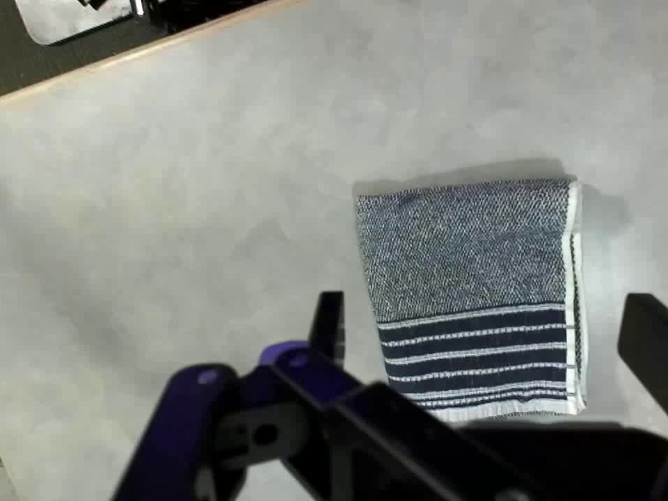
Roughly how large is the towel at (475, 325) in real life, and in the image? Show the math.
Real size ≈ 24.2 cm
Endpoints: (466, 185), (481, 418)
Size in pixels = sqrt((481 - 466)^2 + (418 - 185)^2) = 233 px
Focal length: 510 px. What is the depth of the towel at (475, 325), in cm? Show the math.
Distance = focal length * real size / size in pixels = 510 * 24.2 / 233 = 53.0 cm
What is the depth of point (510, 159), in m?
0.493
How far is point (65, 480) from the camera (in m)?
0.703
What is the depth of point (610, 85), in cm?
46.3
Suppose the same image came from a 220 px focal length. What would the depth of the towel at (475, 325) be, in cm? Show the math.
Distance = focal length * real size / size in pixels = 220 * 24.2 / 233 = 22.8 cm
